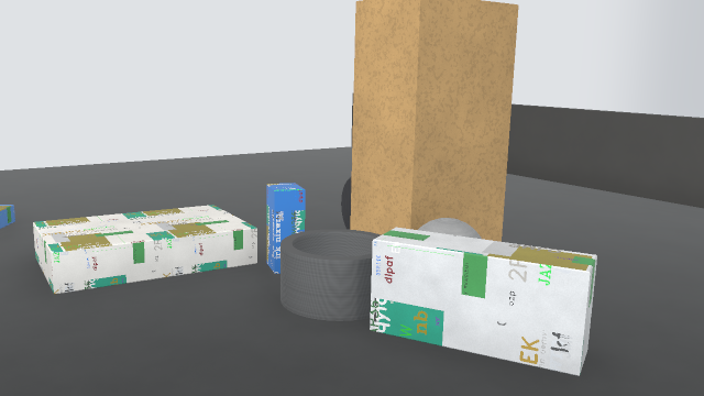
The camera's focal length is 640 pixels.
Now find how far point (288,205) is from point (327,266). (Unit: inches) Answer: 4.7
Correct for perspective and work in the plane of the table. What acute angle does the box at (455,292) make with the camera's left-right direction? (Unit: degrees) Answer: 26
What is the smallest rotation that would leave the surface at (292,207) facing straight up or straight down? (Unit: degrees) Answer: 90
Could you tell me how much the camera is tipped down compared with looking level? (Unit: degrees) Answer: 11
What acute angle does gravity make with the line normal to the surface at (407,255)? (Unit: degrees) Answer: 90
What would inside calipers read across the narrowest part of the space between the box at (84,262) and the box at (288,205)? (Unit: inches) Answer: 0.3
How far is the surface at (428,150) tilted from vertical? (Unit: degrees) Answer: 0
